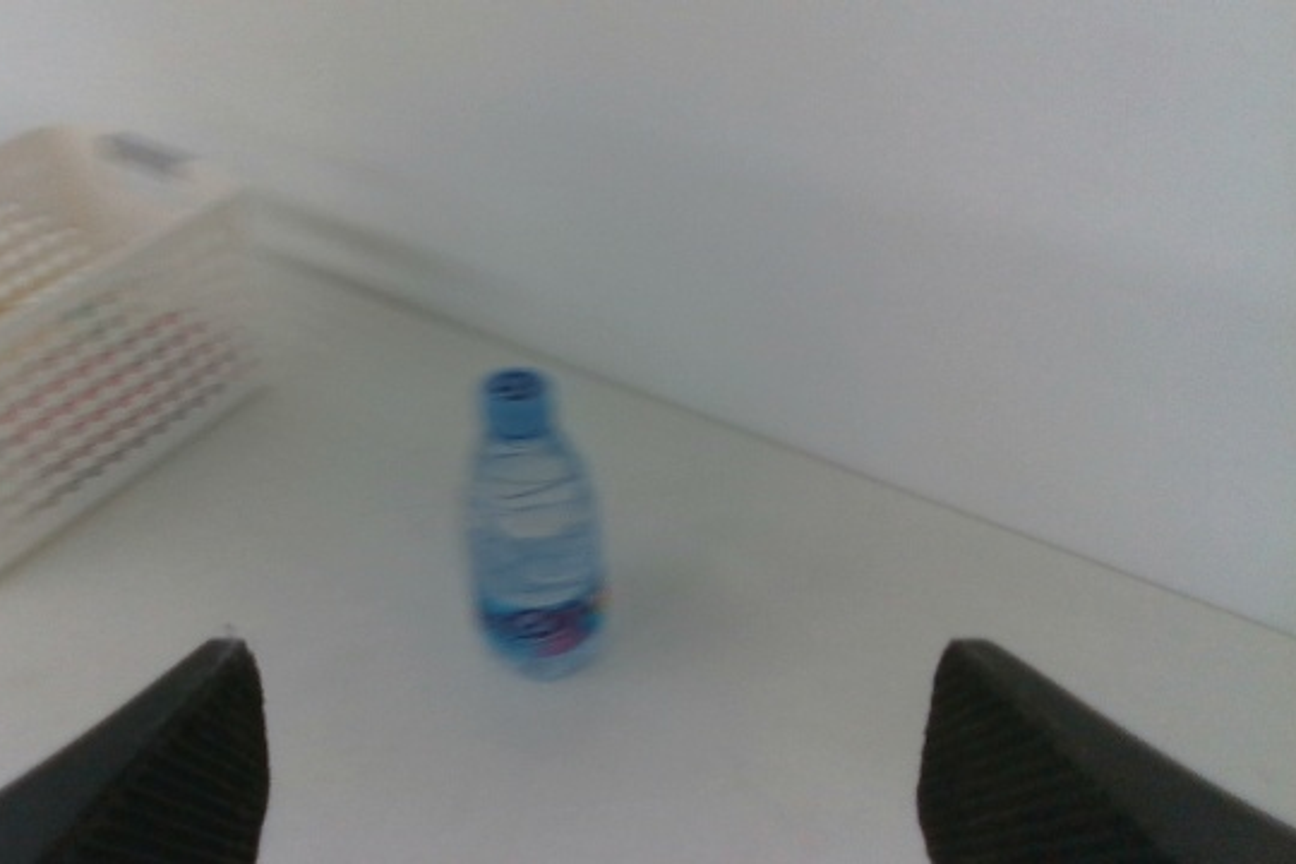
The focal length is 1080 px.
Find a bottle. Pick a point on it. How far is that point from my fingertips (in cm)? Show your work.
Where the fingertips would meet: pixel (588, 729), depth ≈ 11.9 cm
Bottle: pixel (534, 531), depth ≈ 46.7 cm
Ahead = object depth - fingertip depth = 46.7 - 11.9 = 34.8 cm
Right of the fingertips ≈ -0.2 cm
Down from the fingertips ≈ 0.9 cm
Straight-line distance = √(ahead² + right² + down²) = √(34.8² + (-0.2)² + 0.9²) = 34.8 cm
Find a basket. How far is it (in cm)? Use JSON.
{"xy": [13, 349], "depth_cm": 52.8}
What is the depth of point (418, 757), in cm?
50.4
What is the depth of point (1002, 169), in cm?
48.7
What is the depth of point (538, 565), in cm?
47.8
